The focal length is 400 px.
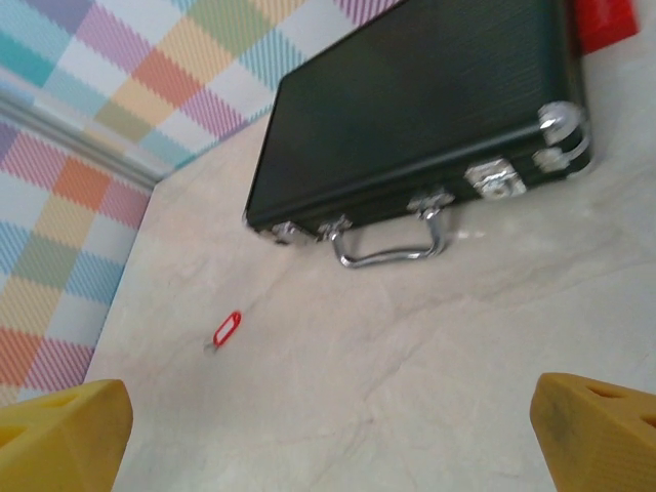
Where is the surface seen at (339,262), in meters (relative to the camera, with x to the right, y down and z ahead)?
(0.016, 0.015, 0.382)

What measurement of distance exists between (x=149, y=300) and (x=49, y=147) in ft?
1.350

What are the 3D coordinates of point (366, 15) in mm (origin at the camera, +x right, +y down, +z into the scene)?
(54, -290, 502)

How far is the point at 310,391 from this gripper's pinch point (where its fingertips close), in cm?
26.5

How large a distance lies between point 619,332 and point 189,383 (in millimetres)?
426

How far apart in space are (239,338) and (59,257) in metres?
0.532

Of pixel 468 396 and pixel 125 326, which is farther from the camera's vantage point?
pixel 125 326

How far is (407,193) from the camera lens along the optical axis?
29.8 centimetres

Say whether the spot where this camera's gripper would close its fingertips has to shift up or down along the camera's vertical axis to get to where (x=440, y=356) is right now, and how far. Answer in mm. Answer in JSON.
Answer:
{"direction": "down", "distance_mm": 40}

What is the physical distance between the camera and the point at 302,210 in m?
0.355

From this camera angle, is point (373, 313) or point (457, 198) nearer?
point (457, 198)

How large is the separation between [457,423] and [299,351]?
0.527 ft

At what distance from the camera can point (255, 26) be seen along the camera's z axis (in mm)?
539

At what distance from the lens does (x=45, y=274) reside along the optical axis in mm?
744

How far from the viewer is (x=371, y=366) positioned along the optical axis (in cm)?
31.1

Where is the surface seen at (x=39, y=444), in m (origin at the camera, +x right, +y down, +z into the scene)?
(-0.047, 0.033, 0.066)

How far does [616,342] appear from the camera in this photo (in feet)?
0.695

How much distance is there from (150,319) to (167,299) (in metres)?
0.046

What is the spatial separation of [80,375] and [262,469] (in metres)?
0.558

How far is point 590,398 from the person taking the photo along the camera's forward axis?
7.5 cm

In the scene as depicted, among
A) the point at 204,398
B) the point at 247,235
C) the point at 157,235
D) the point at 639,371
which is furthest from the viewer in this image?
the point at 157,235

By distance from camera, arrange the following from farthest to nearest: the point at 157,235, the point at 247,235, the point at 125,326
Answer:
the point at 157,235 > the point at 125,326 > the point at 247,235

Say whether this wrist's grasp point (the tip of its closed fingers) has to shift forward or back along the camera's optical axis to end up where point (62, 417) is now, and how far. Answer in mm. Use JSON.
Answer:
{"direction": "back", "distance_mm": 20}

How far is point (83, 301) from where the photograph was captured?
781mm

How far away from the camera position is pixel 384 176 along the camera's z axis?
0.294 metres

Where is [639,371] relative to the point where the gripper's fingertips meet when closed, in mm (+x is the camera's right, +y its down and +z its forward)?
(158, 28, 109)

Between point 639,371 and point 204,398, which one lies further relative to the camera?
point 204,398
